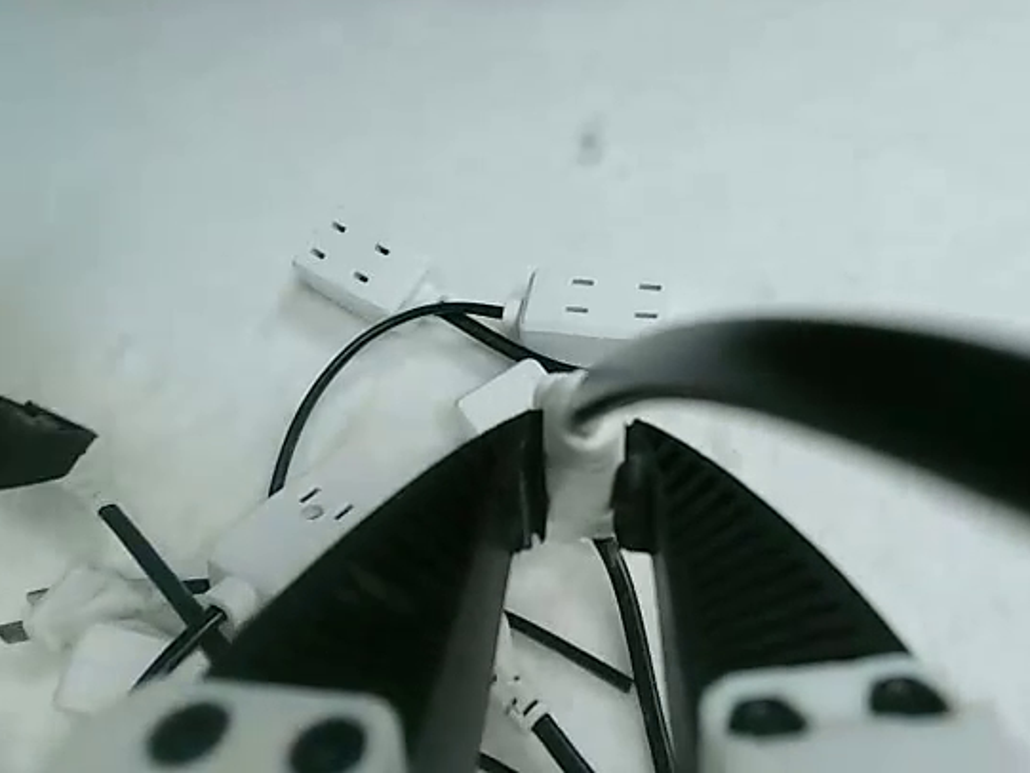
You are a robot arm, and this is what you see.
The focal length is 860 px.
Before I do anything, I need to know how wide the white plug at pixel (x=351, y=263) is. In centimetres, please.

2.9 cm

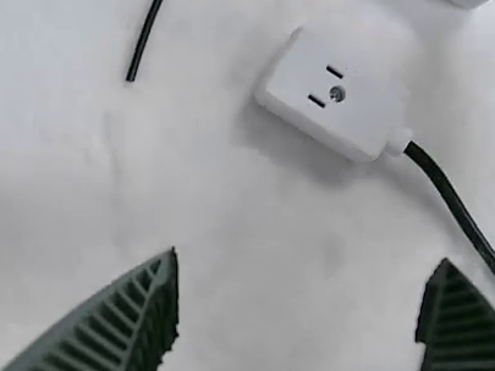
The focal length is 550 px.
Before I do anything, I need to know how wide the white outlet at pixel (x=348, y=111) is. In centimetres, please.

2.8 cm

